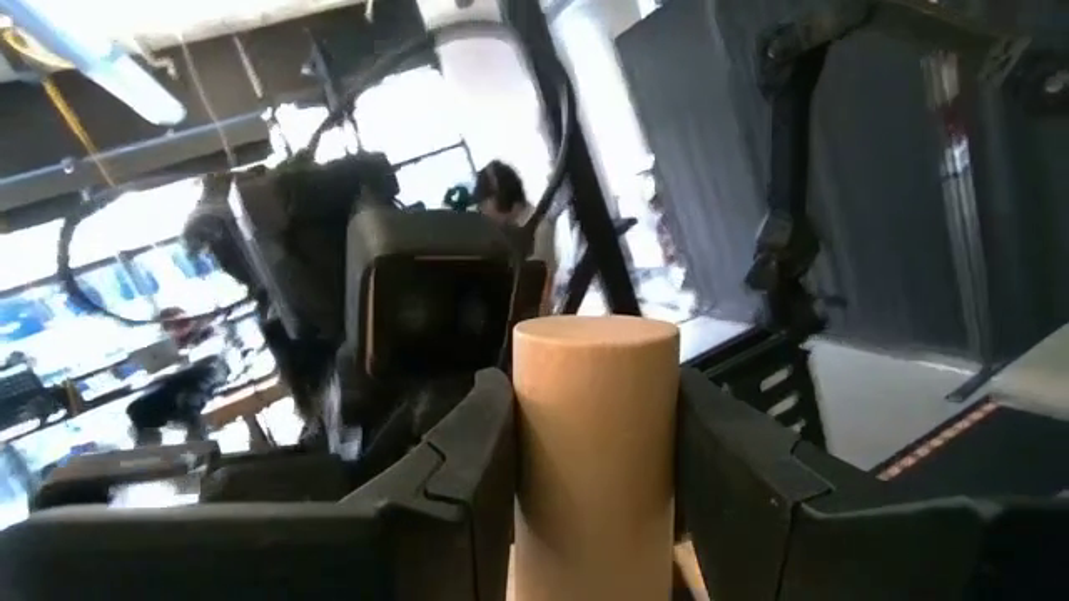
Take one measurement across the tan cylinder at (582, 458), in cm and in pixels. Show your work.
Real span: about 2.5 cm
Edges: (522, 457), (674, 461)
Span in pixels = sqrt((674 - 522)^2 + (461 - 457)^2) = 152 px
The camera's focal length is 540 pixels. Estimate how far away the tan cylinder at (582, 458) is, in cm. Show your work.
Depth = focal length * real span / span in pixels = 540 * 2.5 / 152 = 8.9 cm
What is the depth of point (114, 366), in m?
3.33
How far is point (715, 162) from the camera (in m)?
2.63
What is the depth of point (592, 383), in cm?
8.3
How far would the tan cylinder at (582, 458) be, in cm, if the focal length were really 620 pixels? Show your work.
Depth = focal length * real span / span in pixels = 620 * 2.5 / 152 = 10.2 cm
